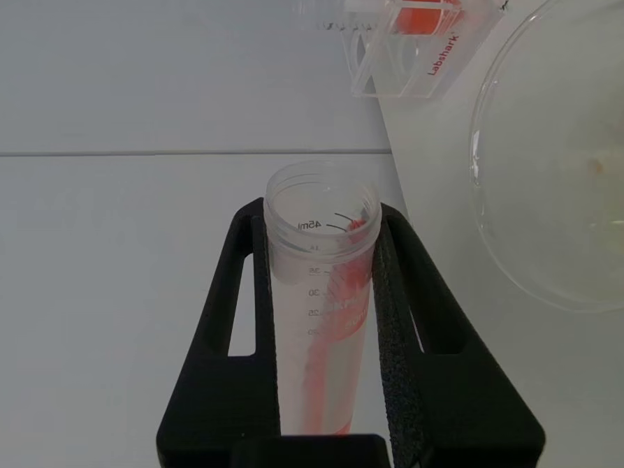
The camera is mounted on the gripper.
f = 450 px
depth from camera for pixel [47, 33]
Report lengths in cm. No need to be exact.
Maybe 42 cm.
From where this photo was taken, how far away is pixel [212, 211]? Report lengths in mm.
Around 390 mm.
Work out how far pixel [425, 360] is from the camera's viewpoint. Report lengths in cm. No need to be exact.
It's 8 cm away.
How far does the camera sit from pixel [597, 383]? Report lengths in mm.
Its depth is about 248 mm.
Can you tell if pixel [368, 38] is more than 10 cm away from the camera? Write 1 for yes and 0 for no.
1
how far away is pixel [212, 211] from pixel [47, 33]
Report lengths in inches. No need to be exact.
Looks like 10 in.
